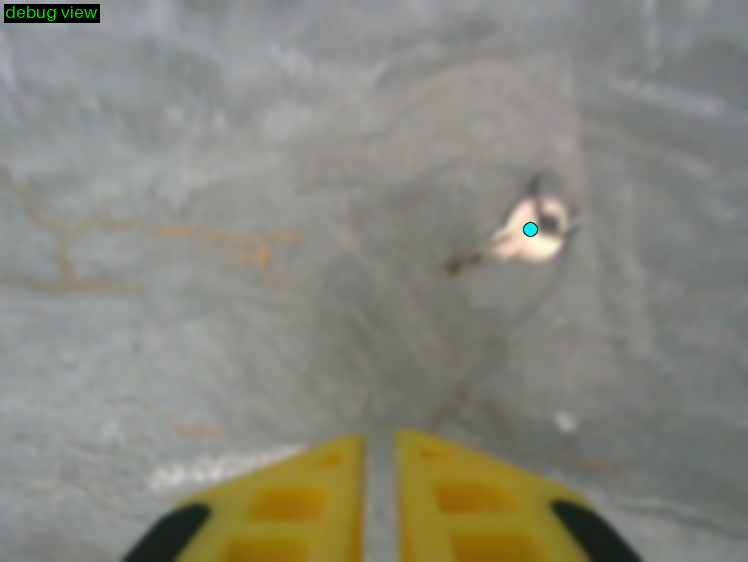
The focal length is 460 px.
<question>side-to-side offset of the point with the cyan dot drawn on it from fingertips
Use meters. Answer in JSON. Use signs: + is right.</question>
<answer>{"right_m": 0.035}</answer>
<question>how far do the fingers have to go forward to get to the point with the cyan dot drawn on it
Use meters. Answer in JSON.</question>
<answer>{"result_m": 0.031}</answer>
